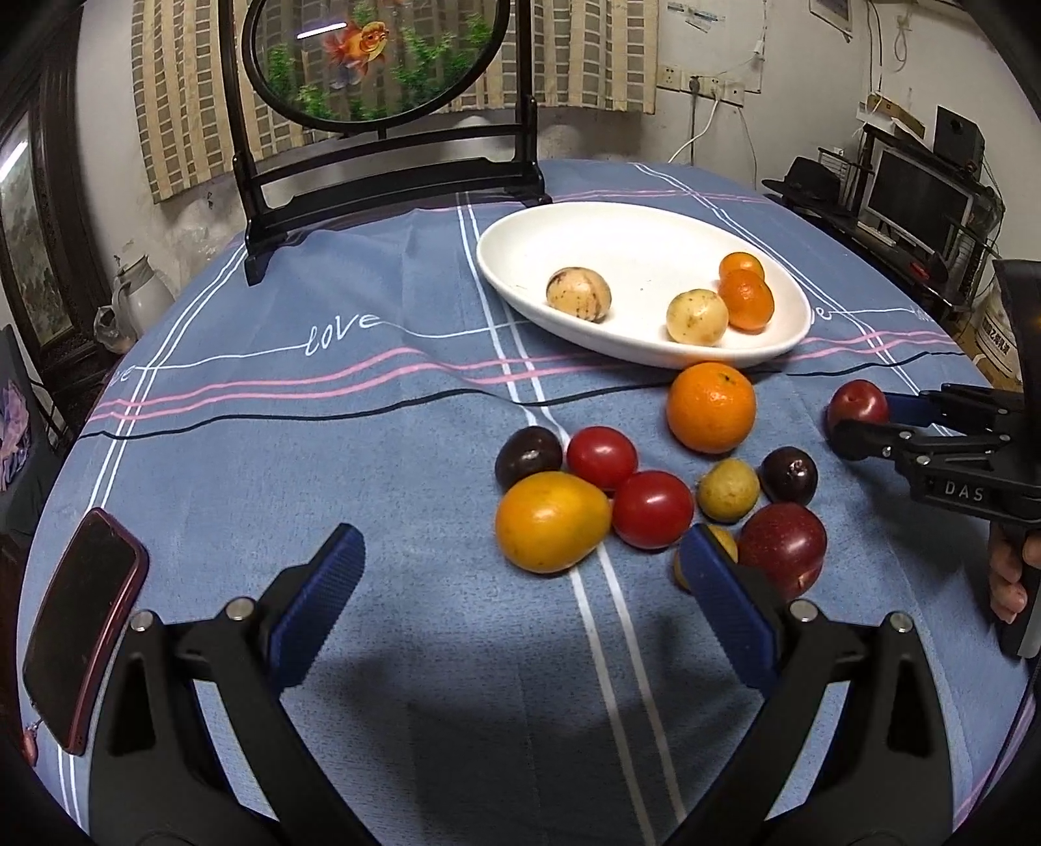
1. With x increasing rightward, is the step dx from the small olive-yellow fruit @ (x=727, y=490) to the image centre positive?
no
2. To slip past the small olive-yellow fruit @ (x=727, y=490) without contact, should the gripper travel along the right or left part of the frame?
left
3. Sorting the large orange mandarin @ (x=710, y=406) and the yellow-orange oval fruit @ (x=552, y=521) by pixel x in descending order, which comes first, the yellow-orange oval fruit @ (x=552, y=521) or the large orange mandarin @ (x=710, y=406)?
the large orange mandarin
